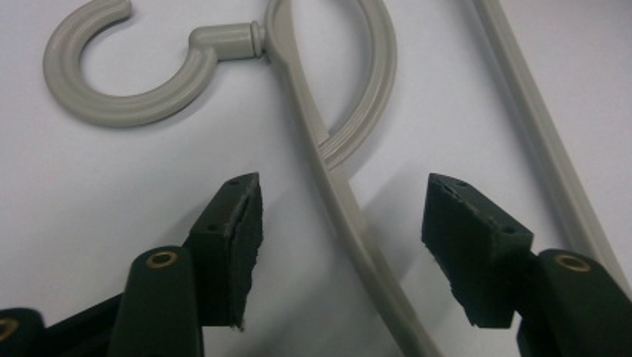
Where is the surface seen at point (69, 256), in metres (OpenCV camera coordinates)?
(-0.079, 0.025, 0.106)

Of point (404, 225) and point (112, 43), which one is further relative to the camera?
point (112, 43)

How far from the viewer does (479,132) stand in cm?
13.6

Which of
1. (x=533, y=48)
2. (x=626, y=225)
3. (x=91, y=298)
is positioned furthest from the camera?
(x=533, y=48)

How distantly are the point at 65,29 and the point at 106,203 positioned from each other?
0.08 meters

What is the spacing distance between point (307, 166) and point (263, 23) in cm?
6.9

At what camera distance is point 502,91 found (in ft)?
0.48

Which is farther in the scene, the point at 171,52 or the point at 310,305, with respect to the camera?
the point at 171,52

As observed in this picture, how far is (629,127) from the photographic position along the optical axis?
0.470 feet

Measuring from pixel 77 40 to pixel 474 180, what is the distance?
0.559 feet

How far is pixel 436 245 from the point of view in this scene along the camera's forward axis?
88 mm

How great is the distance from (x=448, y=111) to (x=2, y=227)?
16.7 cm

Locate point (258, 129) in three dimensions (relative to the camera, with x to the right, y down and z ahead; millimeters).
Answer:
(-22, -19, 129)

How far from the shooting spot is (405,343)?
0.10m

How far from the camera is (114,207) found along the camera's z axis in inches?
4.46

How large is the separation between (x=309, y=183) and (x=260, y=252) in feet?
0.10

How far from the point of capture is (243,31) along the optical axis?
139 millimetres

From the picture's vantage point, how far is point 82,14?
0.14 metres

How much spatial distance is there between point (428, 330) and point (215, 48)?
0.13 m

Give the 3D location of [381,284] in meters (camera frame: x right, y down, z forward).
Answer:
(0.021, 0.034, 0.107)

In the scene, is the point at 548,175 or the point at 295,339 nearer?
the point at 295,339

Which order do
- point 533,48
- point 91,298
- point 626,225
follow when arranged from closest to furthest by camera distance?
point 91,298
point 626,225
point 533,48

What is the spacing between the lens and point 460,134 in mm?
135
